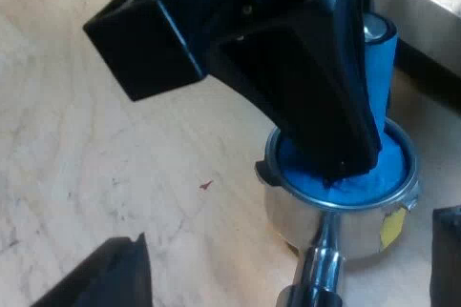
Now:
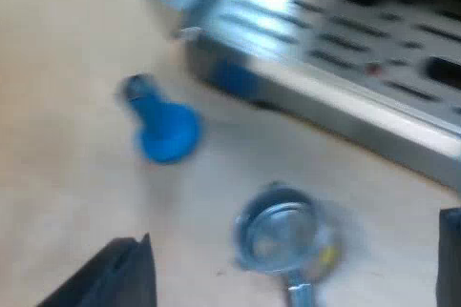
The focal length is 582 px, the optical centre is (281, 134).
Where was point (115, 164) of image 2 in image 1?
hidden
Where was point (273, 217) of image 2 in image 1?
hidden
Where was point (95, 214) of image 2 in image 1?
[48, 68]
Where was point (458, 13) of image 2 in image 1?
out of view
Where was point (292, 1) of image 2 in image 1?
out of view
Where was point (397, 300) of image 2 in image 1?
out of view
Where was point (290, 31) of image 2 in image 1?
out of view
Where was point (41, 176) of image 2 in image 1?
out of view
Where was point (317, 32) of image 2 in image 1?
out of view
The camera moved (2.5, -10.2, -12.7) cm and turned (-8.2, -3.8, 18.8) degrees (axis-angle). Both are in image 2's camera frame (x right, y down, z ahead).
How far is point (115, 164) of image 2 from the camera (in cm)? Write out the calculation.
Match in image 1: hidden, so can't triangulate
Depth ≈ 46.4 cm
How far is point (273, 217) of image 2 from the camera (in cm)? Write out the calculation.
Match in image 1: hidden, so can't triangulate
Depth ≈ 38.5 cm
